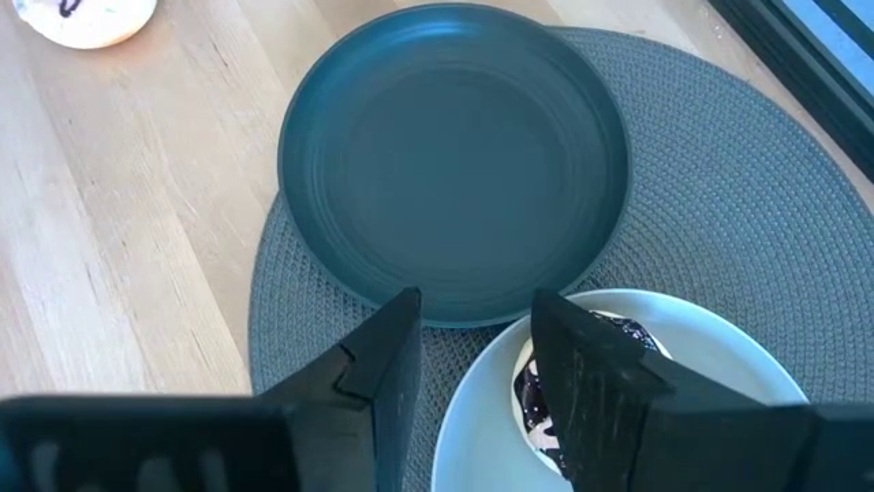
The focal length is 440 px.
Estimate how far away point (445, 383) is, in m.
0.240
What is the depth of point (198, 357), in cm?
24.4
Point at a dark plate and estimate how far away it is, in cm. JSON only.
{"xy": [454, 152], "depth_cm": 27.1}
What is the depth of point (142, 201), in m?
0.268
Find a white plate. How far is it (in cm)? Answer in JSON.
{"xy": [486, 462], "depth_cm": 22.2}
